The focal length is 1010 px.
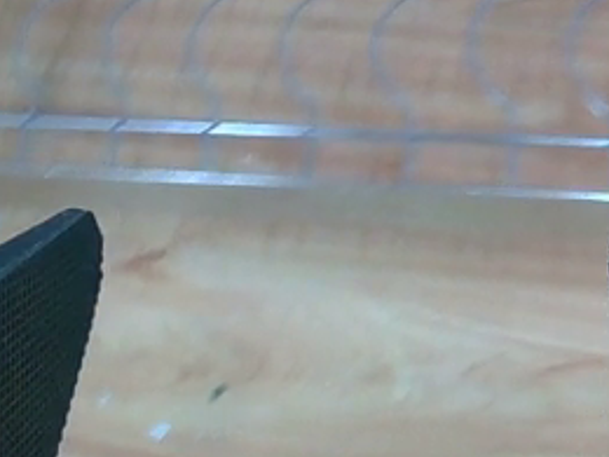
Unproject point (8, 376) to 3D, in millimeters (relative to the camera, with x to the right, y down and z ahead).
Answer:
(-34, 16, 122)

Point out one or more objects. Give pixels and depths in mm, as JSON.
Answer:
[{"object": "rack", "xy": [345, 202], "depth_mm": 419}]

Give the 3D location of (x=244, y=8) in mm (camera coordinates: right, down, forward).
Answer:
(-28, -106, 477)

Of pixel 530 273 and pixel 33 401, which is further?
pixel 530 273

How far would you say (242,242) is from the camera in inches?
16.55

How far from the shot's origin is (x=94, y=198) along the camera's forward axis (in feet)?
1.433

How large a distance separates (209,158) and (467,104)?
0.375ft

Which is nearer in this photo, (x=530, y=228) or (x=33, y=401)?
(x=33, y=401)

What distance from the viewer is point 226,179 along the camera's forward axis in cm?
42.4

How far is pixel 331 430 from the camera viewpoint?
14.91 inches

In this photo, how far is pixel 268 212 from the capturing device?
42.4 cm

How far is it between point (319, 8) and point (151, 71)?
0.275ft

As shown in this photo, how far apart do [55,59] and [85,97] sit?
0.030m

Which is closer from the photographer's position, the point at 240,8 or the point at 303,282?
the point at 303,282

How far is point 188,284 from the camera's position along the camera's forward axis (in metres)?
0.416

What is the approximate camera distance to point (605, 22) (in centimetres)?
43.8

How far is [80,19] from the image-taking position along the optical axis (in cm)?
49.1

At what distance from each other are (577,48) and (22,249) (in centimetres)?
35.4
